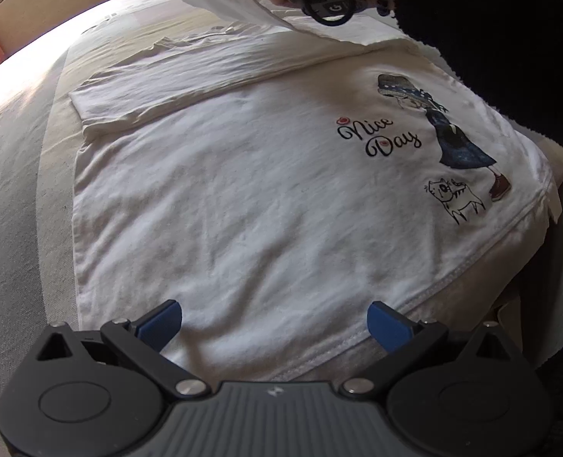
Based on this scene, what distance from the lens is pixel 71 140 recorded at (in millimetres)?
239

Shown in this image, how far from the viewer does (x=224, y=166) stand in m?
0.21

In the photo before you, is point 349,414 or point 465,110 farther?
point 465,110

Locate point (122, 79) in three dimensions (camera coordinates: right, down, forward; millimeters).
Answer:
(-209, -200, 299)

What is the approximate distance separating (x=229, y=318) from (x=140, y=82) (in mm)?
305

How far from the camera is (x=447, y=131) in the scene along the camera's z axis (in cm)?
24.4

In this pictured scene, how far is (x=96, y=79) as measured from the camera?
303mm

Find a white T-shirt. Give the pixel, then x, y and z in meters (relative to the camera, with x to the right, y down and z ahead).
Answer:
[259, 207], at (-0.015, -0.015, 0.194)

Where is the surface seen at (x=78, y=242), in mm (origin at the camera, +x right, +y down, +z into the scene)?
(-151, 9, 174)

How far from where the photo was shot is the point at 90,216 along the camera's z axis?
18.5cm

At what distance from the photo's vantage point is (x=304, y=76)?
0.930 feet

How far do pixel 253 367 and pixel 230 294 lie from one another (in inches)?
1.77

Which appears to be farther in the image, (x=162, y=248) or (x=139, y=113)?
(x=139, y=113)

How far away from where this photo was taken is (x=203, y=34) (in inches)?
14.44

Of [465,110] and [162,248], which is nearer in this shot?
[162,248]

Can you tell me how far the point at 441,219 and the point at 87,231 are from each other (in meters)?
0.27

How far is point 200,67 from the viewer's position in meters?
0.30

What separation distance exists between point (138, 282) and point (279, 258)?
0.300 feet
